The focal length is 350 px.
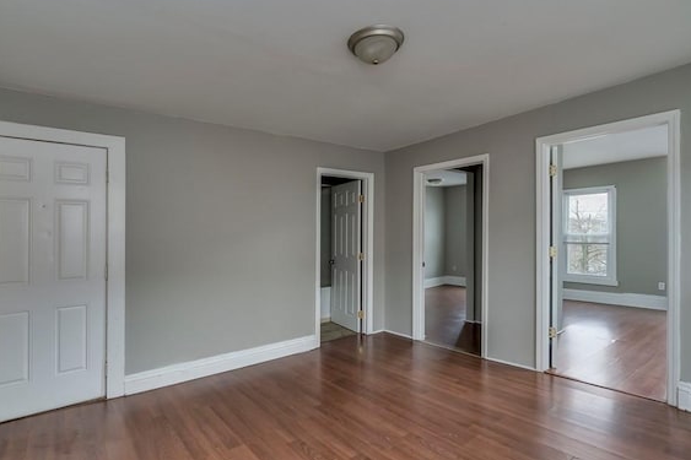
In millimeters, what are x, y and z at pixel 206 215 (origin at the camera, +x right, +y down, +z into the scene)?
(-1351, -139, 3325)

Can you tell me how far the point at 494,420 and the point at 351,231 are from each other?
283 centimetres

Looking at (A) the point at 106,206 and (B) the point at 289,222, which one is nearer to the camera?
(A) the point at 106,206

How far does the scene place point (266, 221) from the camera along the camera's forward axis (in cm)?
373

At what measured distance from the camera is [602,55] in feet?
7.72

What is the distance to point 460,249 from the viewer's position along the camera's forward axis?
9220mm

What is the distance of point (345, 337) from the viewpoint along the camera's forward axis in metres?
4.48

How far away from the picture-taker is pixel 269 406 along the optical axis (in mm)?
2665

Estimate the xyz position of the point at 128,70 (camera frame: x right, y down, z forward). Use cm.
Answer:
(-146, -107, 230)

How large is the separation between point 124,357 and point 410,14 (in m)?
3.26

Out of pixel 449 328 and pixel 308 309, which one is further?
pixel 449 328

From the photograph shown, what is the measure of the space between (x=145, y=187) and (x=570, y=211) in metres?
7.64

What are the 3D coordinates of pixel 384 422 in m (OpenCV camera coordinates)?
(0.27, 1.36, 2.43)

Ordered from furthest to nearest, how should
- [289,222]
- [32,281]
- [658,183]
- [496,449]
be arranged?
[658,183] → [289,222] → [32,281] → [496,449]

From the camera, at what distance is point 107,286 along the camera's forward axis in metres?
2.79

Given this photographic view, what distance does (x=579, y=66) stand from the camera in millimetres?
2491

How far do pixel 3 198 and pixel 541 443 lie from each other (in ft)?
13.2

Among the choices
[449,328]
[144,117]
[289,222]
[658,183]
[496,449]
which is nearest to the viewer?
[496,449]

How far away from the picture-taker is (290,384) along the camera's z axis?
307 cm

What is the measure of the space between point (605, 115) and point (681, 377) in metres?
2.05

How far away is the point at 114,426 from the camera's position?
235 cm

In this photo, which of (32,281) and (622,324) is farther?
(622,324)

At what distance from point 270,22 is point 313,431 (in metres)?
2.52
